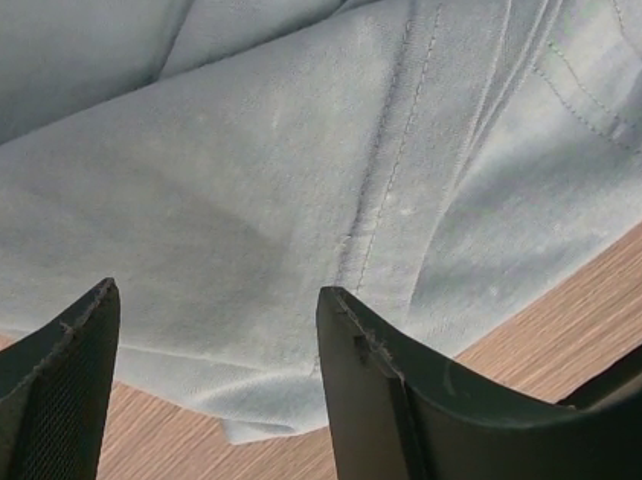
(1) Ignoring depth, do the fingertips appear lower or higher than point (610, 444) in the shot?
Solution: higher
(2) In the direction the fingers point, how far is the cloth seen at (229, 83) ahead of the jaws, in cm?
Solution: 4.2
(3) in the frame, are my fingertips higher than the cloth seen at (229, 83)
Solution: no
